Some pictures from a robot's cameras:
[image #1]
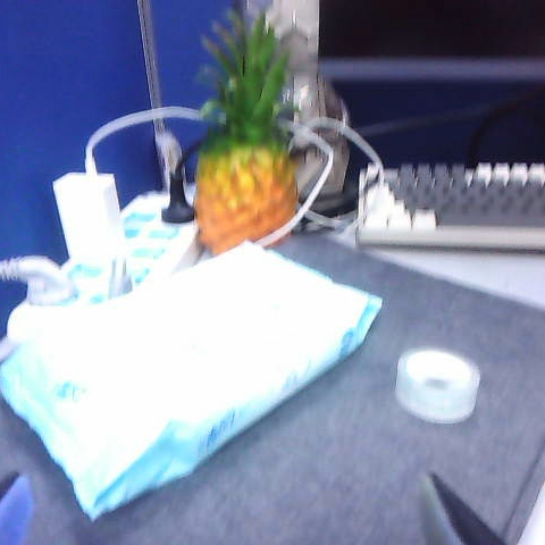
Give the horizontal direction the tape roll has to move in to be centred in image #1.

left

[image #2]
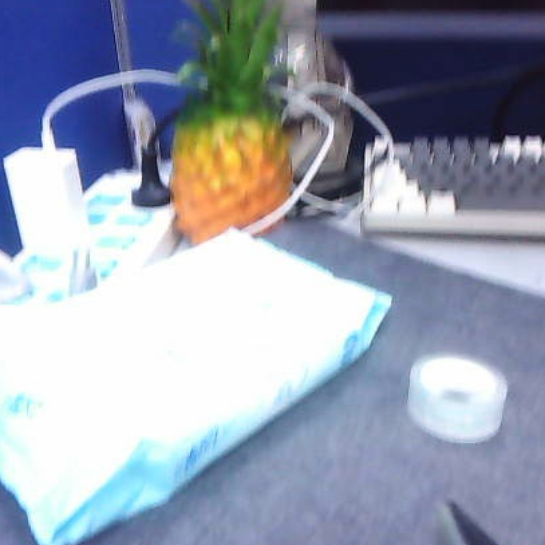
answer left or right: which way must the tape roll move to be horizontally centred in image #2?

left

